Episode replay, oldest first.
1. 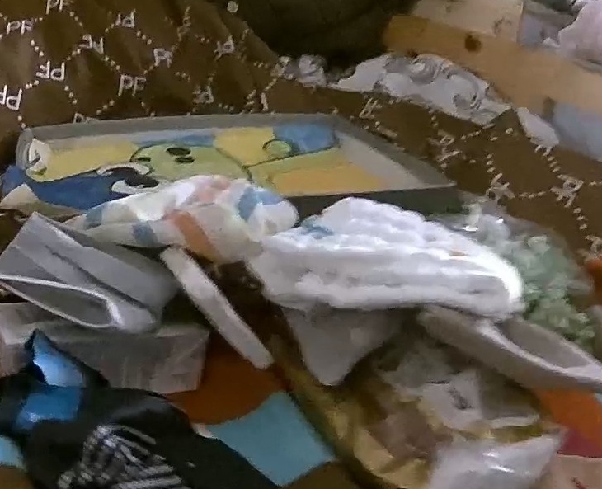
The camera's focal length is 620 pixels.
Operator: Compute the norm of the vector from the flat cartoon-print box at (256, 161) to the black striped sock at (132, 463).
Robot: 467 millimetres
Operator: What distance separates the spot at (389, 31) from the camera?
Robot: 956 millimetres
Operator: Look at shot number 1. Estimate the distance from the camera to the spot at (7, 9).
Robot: 647 millimetres
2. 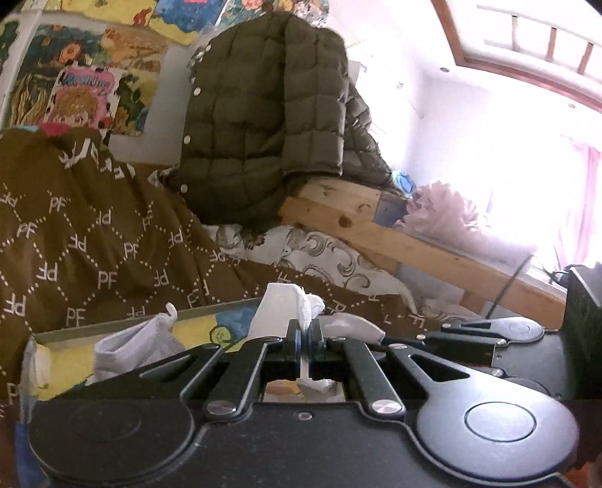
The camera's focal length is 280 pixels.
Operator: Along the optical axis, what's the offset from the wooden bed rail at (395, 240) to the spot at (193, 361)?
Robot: -460 millimetres
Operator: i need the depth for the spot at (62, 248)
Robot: 286 millimetres
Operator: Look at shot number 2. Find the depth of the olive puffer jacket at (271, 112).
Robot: 638 millimetres
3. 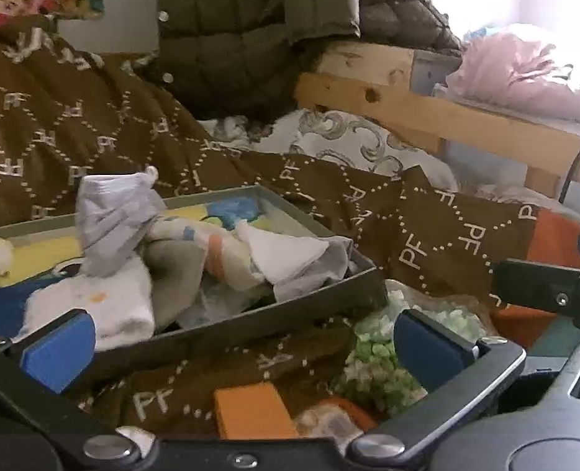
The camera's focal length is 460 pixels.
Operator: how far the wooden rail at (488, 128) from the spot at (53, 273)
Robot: 589 millimetres
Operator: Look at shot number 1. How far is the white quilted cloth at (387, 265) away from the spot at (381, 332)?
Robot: 34 millimetres
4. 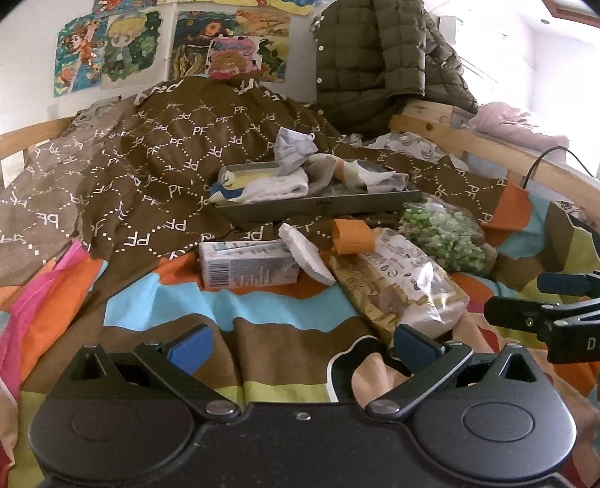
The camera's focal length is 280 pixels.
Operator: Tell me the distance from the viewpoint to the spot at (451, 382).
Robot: 71 millimetres
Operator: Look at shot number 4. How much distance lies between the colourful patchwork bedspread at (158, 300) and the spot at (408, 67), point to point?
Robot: 903 millimetres
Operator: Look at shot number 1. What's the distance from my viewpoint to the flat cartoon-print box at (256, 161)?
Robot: 642 millimetres
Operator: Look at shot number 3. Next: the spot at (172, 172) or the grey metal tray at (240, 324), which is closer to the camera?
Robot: the grey metal tray at (240, 324)
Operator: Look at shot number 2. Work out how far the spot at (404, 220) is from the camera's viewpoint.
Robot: 561 millimetres
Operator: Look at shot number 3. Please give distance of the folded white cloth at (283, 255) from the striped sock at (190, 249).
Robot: 87 millimetres
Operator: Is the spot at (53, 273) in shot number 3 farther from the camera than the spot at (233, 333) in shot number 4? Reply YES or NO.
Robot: YES
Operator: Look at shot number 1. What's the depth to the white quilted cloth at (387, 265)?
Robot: 293 millimetres
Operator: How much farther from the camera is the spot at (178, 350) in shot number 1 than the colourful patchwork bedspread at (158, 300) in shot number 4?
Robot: 106 millimetres
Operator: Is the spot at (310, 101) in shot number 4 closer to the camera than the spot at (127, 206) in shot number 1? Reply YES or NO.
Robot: NO
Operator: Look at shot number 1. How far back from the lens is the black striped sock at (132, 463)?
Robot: 206 millimetres
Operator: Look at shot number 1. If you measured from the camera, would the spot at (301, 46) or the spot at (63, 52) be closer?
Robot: the spot at (63, 52)
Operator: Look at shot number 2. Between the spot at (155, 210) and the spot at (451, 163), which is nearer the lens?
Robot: the spot at (155, 210)
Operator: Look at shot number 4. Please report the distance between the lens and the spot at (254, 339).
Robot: 207 millimetres
